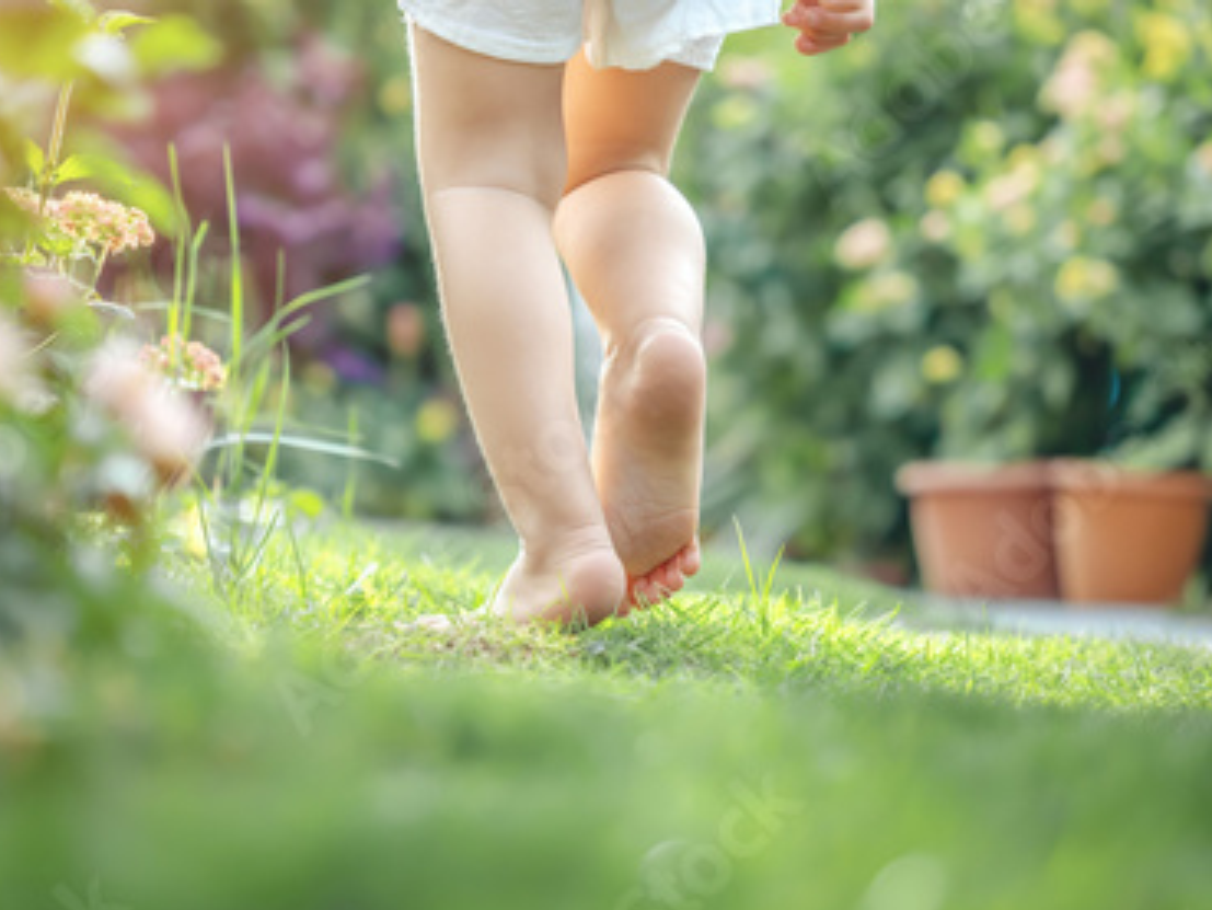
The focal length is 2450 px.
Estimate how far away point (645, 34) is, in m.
1.595
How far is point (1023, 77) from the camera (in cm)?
377.2
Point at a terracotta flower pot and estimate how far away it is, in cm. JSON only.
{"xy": [1128, 530], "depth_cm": 314.8}
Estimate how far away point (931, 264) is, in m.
3.660
